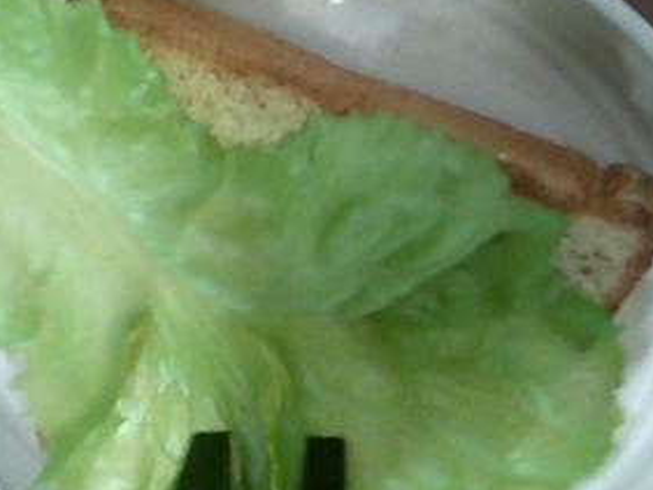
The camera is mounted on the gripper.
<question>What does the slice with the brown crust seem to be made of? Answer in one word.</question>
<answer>Bread</answer>
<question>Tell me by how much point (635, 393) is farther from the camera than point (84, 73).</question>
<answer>0.038 metres</answer>
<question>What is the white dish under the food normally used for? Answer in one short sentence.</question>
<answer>It is used to hold and serve food.</answer>
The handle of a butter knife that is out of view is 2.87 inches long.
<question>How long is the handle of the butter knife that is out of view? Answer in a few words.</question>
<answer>2.87 inches</answer>
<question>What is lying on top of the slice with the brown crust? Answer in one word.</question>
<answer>Lettuce</answer>
